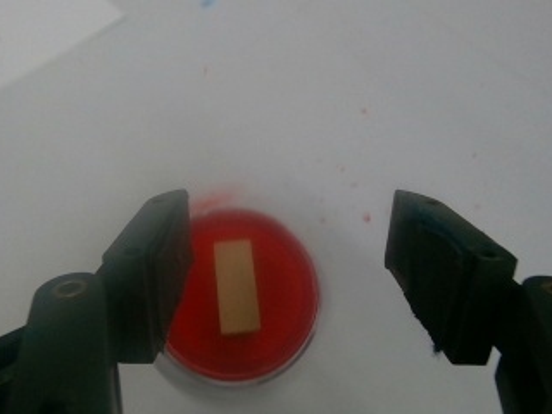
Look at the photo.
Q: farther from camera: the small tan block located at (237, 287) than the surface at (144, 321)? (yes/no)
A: yes
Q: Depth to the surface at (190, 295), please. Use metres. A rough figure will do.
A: 0.16 metres
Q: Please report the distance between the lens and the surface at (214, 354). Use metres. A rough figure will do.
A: 0.16 metres
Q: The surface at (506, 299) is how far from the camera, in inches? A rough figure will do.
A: 3 inches
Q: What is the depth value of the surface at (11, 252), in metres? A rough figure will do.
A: 0.17 metres
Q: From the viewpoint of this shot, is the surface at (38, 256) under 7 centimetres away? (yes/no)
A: no
